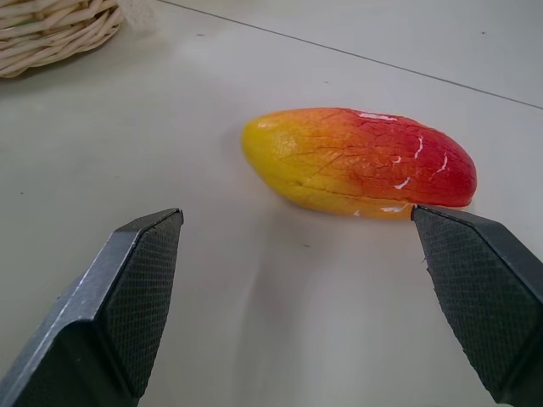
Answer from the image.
[request] the depth at the mango near (356,161)? I need it in mm. Digits only.
[reply] 140
[request] How far back from the spot at (143,390) is the spot at (80,64) along the optical axis? I need it in mm. Digits only.
[reply] 165
[request] The mango near (356,161) from the spot at (80,64), distance? I need it in mm. Digits only.
[reply] 210
